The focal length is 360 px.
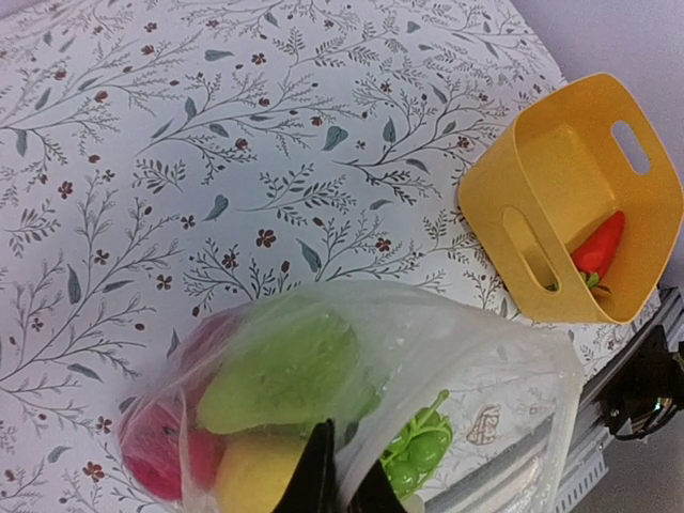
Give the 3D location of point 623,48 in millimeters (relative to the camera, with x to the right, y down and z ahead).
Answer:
(463, -330, 402)

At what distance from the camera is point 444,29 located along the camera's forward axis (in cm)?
43.3

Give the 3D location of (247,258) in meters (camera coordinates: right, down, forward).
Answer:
(-0.075, 0.005, 0.295)

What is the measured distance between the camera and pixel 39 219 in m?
0.255

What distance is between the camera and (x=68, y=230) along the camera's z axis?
261 millimetres

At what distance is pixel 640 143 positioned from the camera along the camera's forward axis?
35.3cm

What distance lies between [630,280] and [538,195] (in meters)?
0.150

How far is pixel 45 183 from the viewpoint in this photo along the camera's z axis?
10.35 inches

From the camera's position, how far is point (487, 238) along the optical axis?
318 mm

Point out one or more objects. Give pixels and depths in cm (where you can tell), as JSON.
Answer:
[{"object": "pear", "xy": [283, 369]}, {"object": "red pepper-like toy", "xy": [599, 246], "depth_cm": 35.4}]

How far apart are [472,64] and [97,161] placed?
0.462 m

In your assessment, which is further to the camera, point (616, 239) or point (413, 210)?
point (616, 239)

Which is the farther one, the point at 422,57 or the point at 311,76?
the point at 422,57

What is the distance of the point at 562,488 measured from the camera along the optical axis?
12.17 inches

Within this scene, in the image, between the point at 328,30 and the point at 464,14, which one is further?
the point at 464,14

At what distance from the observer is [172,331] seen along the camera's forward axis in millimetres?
266

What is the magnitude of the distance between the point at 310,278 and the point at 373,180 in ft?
0.371

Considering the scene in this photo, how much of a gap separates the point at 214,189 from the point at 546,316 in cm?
32.0
